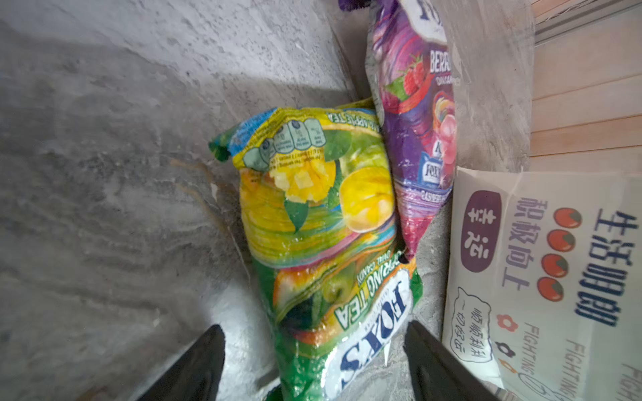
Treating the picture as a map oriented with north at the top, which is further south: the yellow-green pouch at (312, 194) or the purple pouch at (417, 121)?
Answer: the yellow-green pouch
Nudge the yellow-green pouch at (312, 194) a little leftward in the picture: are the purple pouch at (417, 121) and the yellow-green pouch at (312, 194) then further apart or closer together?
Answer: further apart
